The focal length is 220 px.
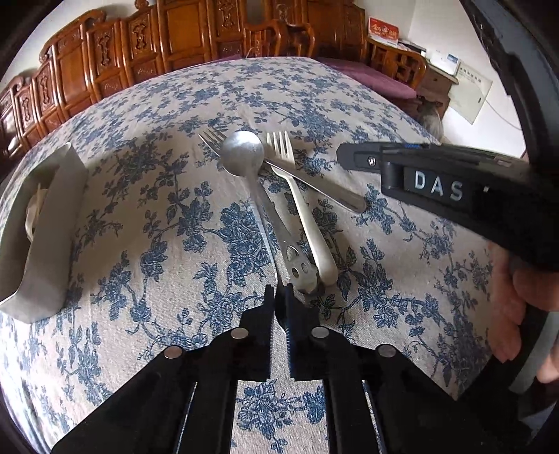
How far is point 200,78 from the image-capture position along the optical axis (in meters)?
0.362

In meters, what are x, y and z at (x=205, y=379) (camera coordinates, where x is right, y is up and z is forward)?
(-0.023, -0.043, 0.053)

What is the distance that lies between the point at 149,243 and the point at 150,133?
0.620 ft

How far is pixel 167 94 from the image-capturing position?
31.6 cm

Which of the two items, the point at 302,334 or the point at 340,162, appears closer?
the point at 302,334

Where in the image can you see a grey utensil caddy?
(45,224)

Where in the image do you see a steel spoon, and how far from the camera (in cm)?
[243, 158], 18.7 cm

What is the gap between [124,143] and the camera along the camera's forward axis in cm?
22.3

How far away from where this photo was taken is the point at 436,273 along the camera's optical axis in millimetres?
147

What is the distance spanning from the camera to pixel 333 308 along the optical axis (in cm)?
13.2

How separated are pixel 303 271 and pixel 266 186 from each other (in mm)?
84

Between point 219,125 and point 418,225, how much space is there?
25.2 cm

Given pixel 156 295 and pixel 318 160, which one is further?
pixel 318 160

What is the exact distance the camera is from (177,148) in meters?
0.212

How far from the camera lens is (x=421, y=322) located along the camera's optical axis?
126mm

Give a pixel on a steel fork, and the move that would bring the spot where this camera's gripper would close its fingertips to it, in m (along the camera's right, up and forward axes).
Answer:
(321, 185), offset (0.038, 0.081, 0.055)

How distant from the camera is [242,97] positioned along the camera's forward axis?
0.946ft

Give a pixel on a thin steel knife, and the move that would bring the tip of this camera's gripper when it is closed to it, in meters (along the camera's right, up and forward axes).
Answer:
[267, 241], offset (-0.008, 0.032, 0.025)

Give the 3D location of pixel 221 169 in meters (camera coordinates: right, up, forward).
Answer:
(-0.055, 0.065, 0.193)

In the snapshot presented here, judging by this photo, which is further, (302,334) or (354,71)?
(354,71)

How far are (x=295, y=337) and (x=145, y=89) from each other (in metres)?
0.584

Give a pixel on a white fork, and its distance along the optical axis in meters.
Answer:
(300, 206), 0.166 meters
